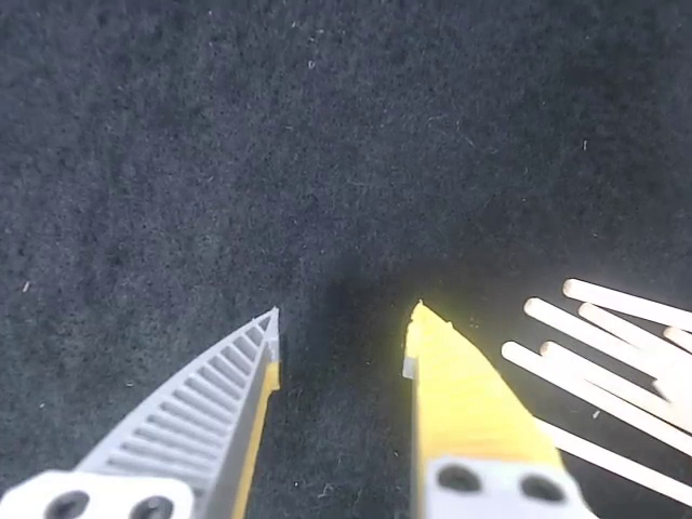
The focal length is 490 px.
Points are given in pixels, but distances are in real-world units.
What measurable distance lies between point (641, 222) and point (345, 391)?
9.9 centimetres

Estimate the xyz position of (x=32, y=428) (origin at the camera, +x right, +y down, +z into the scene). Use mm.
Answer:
(-87, 51, 143)

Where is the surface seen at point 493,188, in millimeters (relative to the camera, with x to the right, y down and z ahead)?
(45, -18, 140)

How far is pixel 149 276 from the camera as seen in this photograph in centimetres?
13.9

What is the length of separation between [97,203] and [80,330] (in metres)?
0.04

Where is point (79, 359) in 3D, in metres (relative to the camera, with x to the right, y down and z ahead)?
(-0.072, 0.030, 0.141)

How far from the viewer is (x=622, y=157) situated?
5.51 inches

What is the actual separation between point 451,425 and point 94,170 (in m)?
0.11

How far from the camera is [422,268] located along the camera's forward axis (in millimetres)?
141

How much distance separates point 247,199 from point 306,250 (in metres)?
0.02

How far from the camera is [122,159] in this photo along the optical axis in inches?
5.29

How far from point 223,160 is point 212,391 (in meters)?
0.07

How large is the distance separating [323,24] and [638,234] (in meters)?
0.11

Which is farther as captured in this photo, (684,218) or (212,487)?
(684,218)

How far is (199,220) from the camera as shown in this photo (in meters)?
0.14

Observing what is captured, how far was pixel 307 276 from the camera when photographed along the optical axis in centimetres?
14.0

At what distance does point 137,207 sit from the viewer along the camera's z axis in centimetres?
13.6

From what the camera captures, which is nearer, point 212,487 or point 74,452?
point 212,487

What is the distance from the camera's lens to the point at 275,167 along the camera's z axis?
0.447 feet

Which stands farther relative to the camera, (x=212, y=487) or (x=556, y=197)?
(x=556, y=197)

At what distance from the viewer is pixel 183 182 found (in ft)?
0.45
